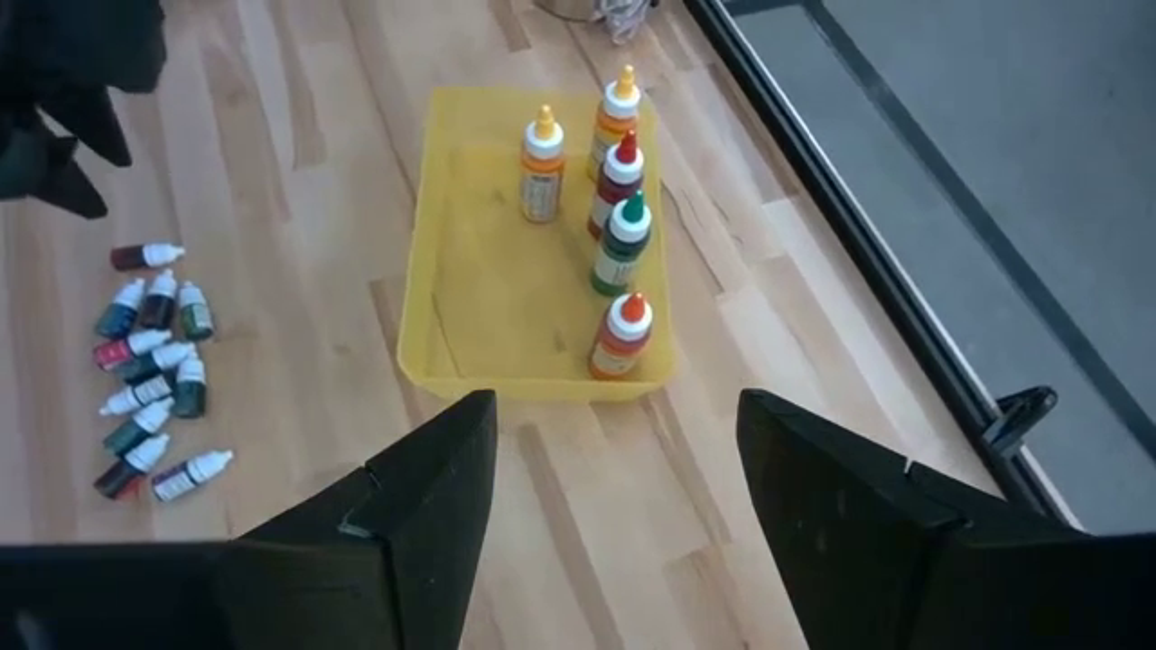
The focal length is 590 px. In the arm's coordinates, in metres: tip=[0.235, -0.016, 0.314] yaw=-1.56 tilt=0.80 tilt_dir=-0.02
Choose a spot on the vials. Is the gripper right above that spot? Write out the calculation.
Vials: pixel (154, 369)
Where the gripper would land: (573, 545)
Offset right in the picture ≈ -0.303 m
Offset up in the picture ≈ 0.113 m
Picture right, in the arm's axes = (cos(yaw), sin(yaw)) = (cos(-1.56), sin(-1.56)) = (0.011, -1.000)
Picture up, in the arm's axes = (-sin(yaw), cos(yaw)) = (1.000, 0.011)
Move = offset right × picture right + offset up × picture up = -0.303 × (0.011, -1.000) + 0.113 × (1.000, 0.011) = (0.110, 0.304) m
Goal = tip + move = (0.235, -0.016) + (0.110, 0.304) = (0.345, 0.288) m
Distance to move = √(0.110² + 0.304²) = 0.323 m
Lined up (within 0.02 m)? 0.323 ≥ 0.02, so no
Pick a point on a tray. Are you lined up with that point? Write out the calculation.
Tray: pixel (540, 253)
Where the gripper would land: (573, 545)
Offset right in the picture ≈ -0.029 m
Offset up in the picture ≈ 0.232 m
Picture right, in the arm's axes = (cos(yaw), sin(yaw)) = (cos(-1.56), sin(-1.56)) = (0.011, -1.000)
Picture up, in the arm's axes = (-sin(yaw), cos(yaw)) = (1.000, 0.011)
Move = offset right × picture right + offset up × picture up = -0.029 × (0.011, -1.000) + 0.232 × (1.000, 0.011) = (0.232, 0.032) m
Goal = tip + move = (0.235, -0.016) + (0.232, 0.032) = (0.467, 0.016) m
Distance to move = √(0.232² + 0.032²) = 0.234 m
Lined up (within 0.02 m)? 0.234 ≥ 0.02, so no
